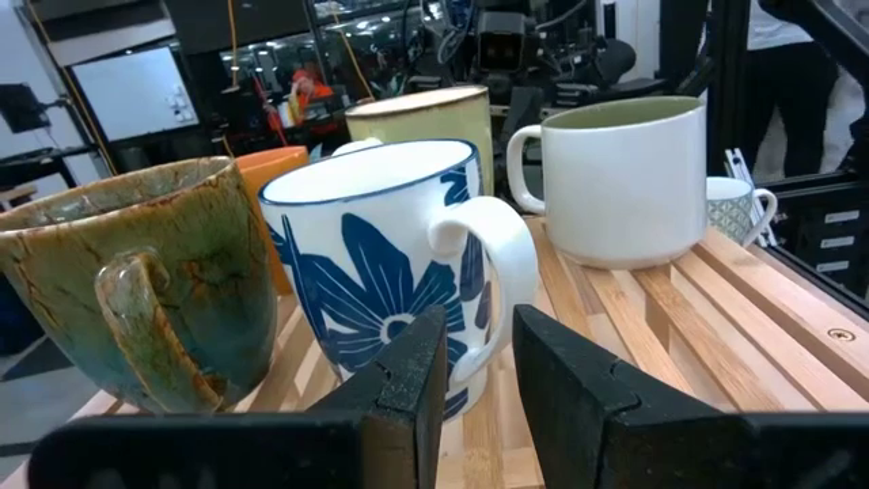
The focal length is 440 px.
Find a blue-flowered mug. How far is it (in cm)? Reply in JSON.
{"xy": [387, 230], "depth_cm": 14.0}
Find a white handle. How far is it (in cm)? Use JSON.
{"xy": [484, 216], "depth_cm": 13.2}
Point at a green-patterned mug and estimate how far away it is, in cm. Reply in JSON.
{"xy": [133, 264], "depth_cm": 14.5}
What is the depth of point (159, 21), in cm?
402.2
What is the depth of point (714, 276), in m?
0.26
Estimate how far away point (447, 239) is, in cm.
14.4
